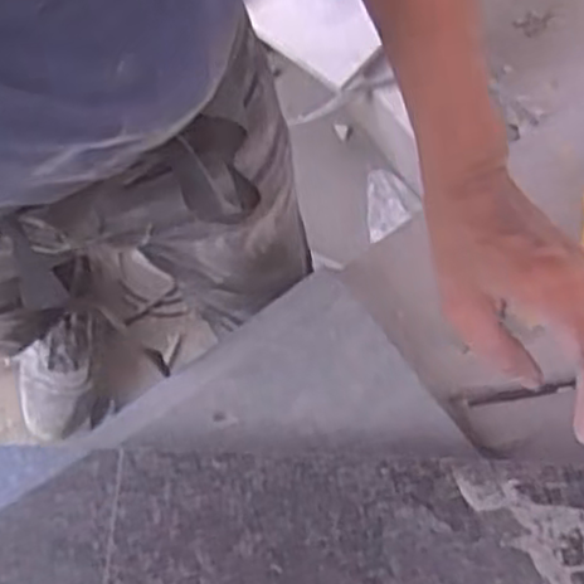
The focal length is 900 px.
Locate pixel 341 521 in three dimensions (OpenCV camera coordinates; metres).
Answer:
(0.034, 0.150, 0.593)

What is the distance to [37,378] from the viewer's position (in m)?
1.41

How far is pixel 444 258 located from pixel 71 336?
3.276ft

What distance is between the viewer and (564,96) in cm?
164.8

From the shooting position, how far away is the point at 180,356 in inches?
58.61

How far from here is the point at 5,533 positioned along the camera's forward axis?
61.8 centimetres

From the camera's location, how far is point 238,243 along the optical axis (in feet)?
2.35

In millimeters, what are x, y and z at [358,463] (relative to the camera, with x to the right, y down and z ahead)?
(45, 114, 602)

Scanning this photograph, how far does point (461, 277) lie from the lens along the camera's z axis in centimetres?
49.6

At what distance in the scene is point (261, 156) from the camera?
2.235 ft

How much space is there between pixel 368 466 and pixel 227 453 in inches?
3.73

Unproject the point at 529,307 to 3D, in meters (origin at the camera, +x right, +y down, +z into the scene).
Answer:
(0.127, 0.008, 0.472)

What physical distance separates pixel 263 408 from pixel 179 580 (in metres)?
0.12

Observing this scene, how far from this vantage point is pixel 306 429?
2.075 ft

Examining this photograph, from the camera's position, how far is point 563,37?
166.8 cm
